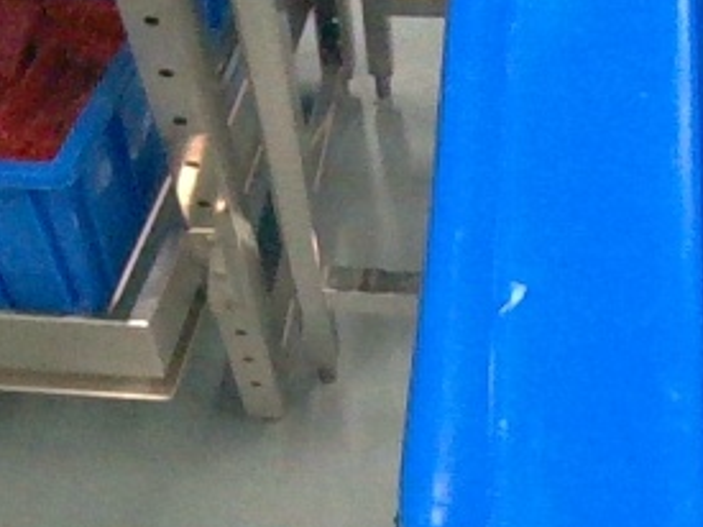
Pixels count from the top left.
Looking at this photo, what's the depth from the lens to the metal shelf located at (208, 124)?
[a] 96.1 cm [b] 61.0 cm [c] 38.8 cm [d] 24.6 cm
[a] 96.1 cm

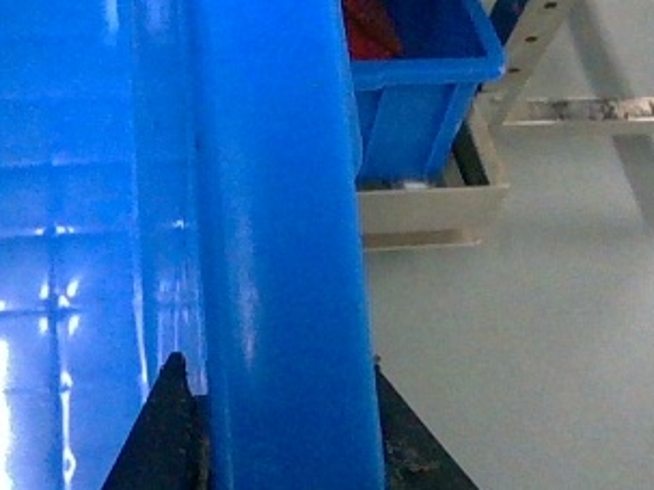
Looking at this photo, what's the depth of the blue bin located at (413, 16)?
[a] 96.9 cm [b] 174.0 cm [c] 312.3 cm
[a] 96.9 cm

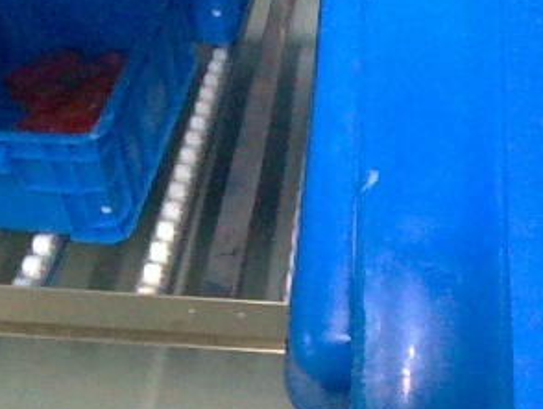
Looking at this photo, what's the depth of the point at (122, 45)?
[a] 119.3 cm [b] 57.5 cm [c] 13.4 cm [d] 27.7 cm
[a] 119.3 cm

